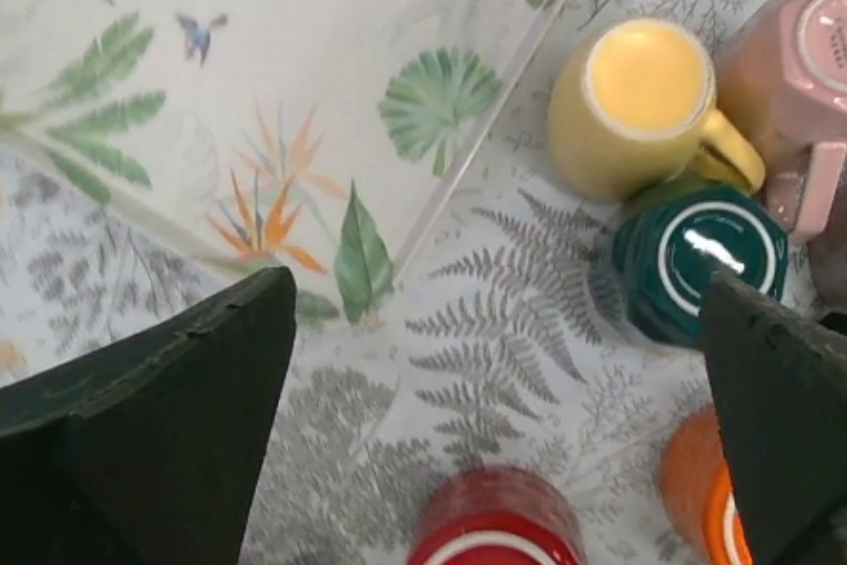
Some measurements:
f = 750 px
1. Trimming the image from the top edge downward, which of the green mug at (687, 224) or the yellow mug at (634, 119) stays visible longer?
the green mug
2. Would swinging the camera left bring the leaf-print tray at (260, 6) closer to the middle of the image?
yes
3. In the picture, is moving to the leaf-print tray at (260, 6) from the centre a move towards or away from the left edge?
towards
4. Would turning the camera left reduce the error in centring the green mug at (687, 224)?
no
